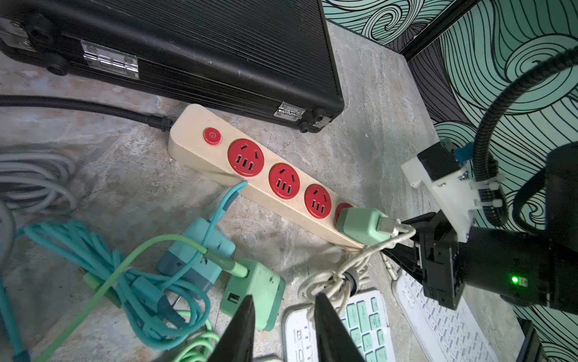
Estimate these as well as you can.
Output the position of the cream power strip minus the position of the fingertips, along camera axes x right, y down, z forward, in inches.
-1.3, -2.3, 3.8
